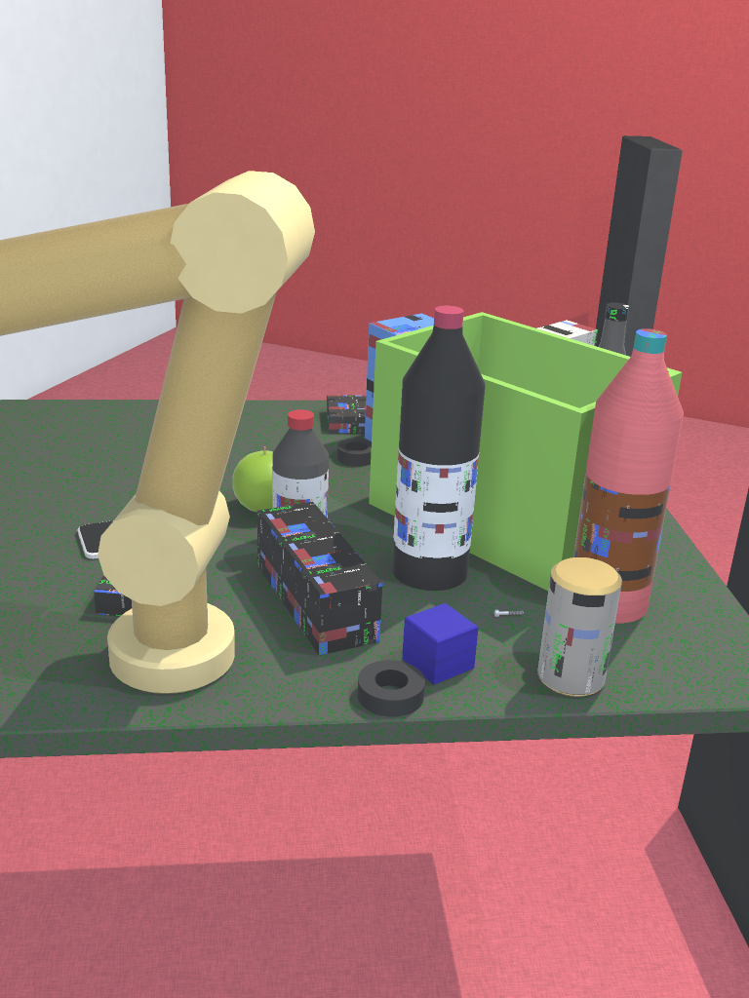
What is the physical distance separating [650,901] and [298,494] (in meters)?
1.23

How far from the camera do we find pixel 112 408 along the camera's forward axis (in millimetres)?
1629

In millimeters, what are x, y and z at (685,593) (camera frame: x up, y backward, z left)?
(-107, -1205, -354)

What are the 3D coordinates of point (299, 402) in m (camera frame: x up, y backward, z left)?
(0.155, -1.687, 0.119)

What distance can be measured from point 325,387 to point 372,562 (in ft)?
10.29

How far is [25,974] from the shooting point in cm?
177.2

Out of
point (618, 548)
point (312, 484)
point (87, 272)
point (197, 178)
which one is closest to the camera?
point (87, 272)

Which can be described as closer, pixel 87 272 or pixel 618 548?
pixel 87 272

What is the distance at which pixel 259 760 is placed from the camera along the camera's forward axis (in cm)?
227.3

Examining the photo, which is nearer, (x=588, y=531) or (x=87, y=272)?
(x=87, y=272)

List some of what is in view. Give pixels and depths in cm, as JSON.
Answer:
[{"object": "box", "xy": [319, 578], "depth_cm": 106.0}]

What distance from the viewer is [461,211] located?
421.0cm

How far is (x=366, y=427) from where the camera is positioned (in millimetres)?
1556

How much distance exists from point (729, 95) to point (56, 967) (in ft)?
11.14

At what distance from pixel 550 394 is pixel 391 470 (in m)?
0.23

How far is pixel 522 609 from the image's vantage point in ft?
3.80

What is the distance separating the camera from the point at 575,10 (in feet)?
12.33

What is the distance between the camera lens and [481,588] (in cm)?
119.6
